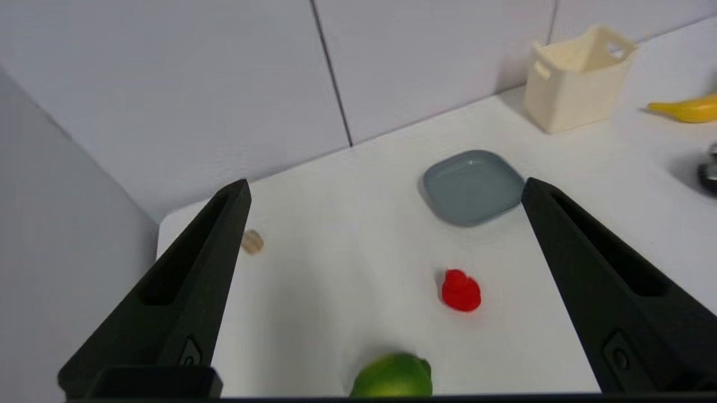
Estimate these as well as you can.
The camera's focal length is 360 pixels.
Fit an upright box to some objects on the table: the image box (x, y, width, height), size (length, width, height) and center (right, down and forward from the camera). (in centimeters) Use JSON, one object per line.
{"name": "red plastic object", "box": [441, 269, 41, 43], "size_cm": [4.2, 4.0, 3.5], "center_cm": [12.5, 10.9, 43.2]}

